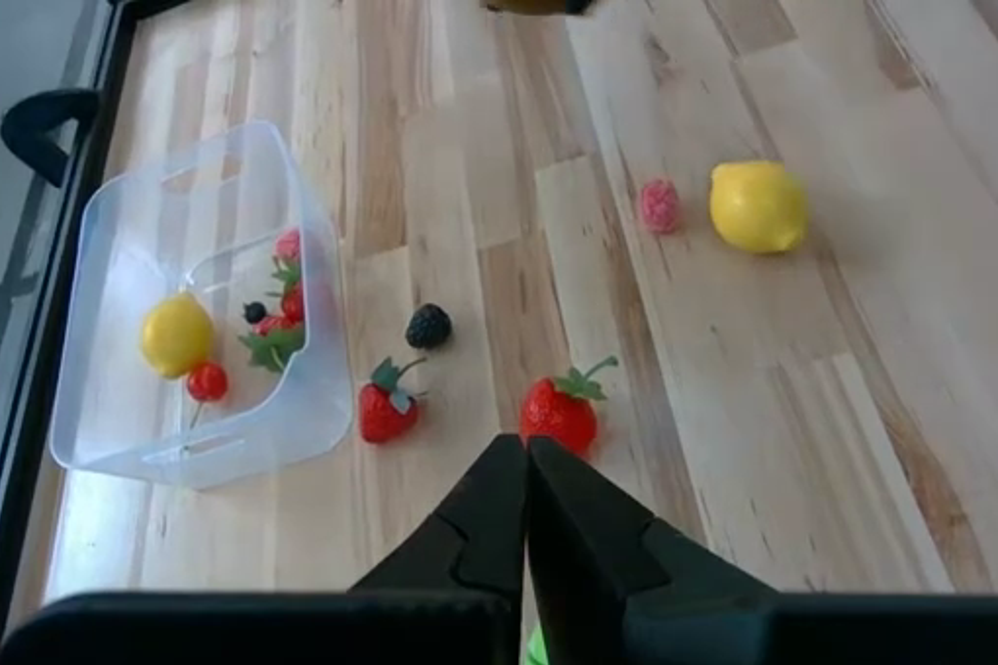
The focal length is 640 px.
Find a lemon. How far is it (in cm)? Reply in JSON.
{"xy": [756, 192], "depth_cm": 31.0}
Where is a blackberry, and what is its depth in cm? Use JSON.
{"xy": [429, 329], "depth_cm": 35.0}
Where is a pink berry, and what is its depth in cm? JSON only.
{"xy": [660, 202], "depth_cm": 34.1}
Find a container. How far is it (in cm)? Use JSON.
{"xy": [186, 221], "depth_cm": 47.1}
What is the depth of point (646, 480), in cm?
29.6
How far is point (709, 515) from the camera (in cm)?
28.1
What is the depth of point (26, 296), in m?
1.877
